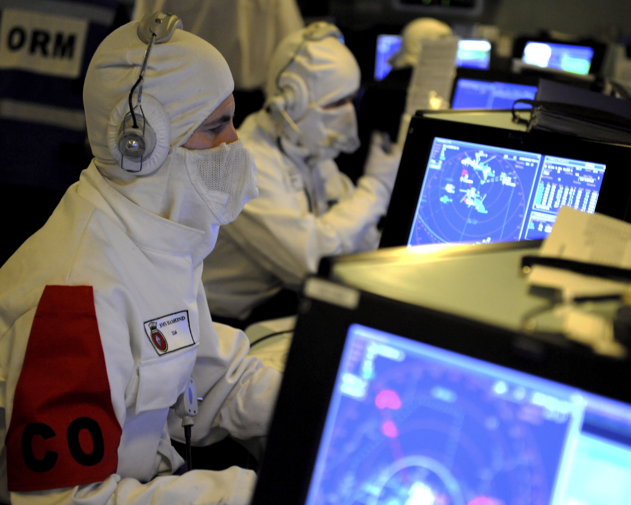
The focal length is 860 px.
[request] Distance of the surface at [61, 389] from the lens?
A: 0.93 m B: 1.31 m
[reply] A
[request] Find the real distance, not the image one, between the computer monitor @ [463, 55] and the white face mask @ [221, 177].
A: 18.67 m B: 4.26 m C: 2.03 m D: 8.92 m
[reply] C
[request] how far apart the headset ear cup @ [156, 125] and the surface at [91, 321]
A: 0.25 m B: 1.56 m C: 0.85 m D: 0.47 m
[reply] A
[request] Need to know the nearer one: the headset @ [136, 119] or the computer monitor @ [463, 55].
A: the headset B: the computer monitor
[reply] A
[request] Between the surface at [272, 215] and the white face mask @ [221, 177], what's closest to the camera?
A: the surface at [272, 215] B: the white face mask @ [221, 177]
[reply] B
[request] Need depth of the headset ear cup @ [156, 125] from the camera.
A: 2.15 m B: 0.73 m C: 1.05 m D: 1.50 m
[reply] C
